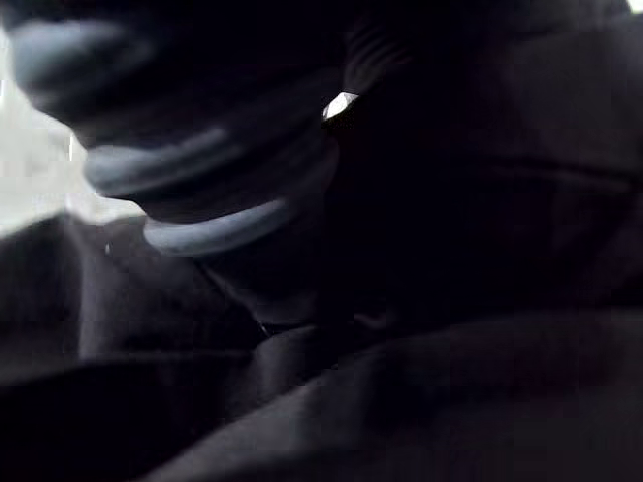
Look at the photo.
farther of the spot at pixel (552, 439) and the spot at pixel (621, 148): spot at pixel (621, 148)
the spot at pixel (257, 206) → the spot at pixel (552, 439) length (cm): 5.5
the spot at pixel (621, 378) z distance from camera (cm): 4.5
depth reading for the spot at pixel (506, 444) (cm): 3.9
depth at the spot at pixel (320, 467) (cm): 4.0
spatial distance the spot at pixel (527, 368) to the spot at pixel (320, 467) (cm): 3.7
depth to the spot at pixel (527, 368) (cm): 5.0
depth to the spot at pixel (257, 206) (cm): 5.4
